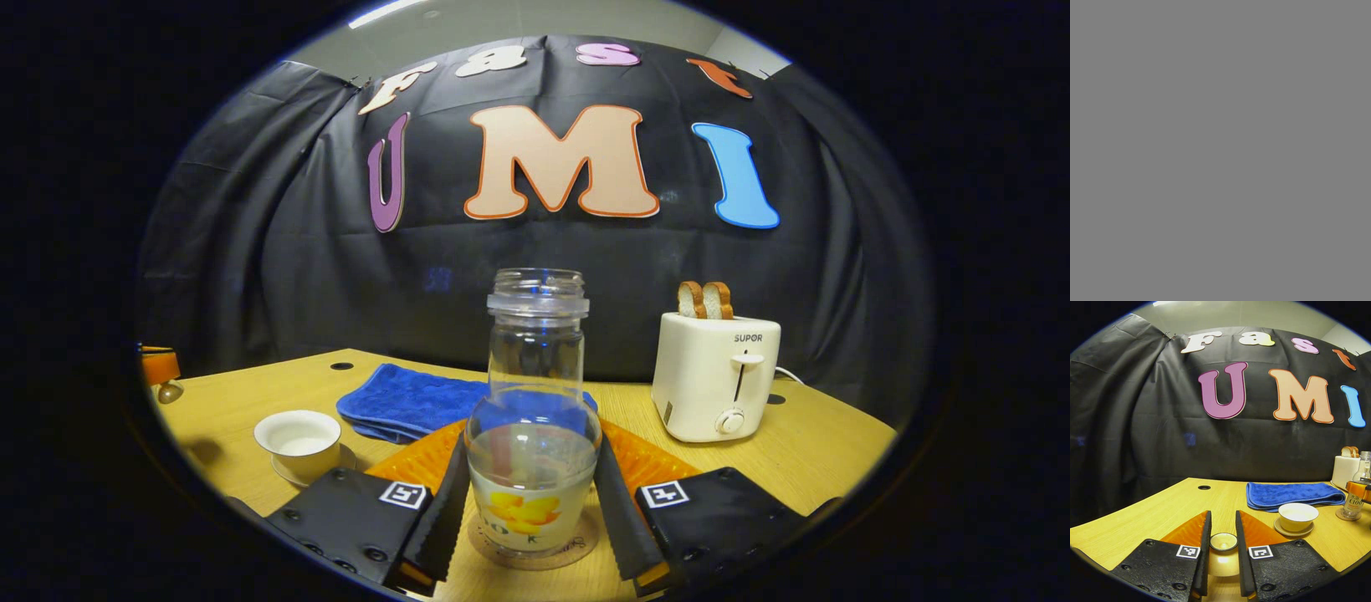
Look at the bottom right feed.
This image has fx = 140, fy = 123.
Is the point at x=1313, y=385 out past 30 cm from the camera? Yes.
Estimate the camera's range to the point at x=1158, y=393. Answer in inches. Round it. 25 in.
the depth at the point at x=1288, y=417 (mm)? 531 mm.
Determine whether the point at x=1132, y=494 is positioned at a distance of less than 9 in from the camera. No.
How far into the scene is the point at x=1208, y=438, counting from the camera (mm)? 662 mm.
